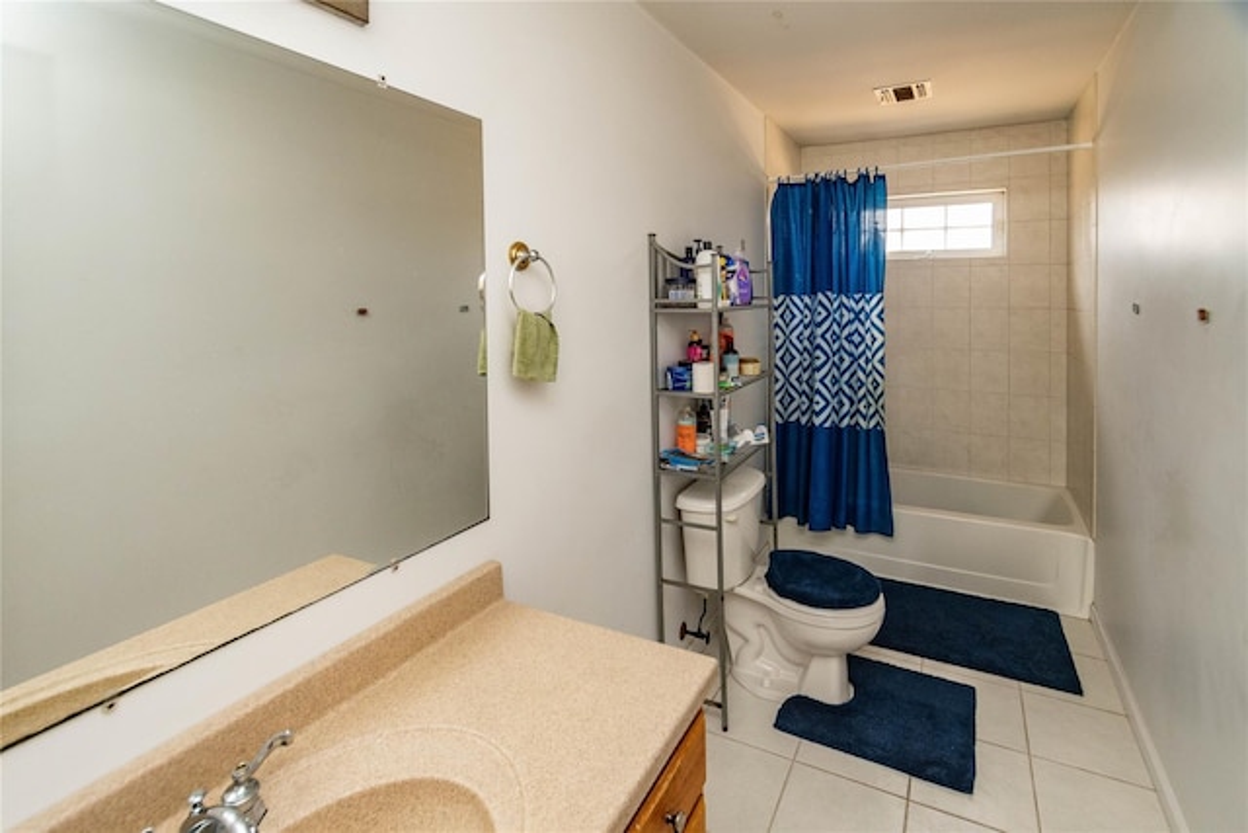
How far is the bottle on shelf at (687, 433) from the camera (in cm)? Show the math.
Endpoints: (688, 406), (688, 454)
Actual size ~ 16.6 cm
Size in pixels = 454 - 406 = 48 px
Focal length ~ 660 px
Depth = focal length * actual size / size in pixels = 660 * 16.6 / 48 = 228.3 cm
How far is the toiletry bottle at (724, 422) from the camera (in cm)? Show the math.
Endpoints: (724, 397), (722, 443)
Actual size ~ 16.9 cm
Size in pixels = sqrt((724 - 722)**2 + (443 - 397)**2) = 46 px
Depth = focal length * actual size / size in pixels = 660 * 16.9 / 46 = 242.5 cm
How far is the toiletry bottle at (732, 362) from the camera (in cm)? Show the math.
Endpoints: (732, 345), (733, 384)
Actual size ~ 14.6 cm
Size in pixels = sqrt((733 - 732)**2 + (384 - 345)**2) = 39 px
Depth = focal length * actual size / size in pixels = 660 * 14.6 / 39 = 247.1 cm
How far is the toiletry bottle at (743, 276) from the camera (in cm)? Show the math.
Endpoints: (743, 238), (742, 305)
Actual size ~ 24.1 cm
Size in pixels = sqrt((743 - 742)**2 + (305 - 238)**2) = 67 px
Depth = focal length * actual size / size in pixels = 660 * 24.1 / 67 = 237.4 cm
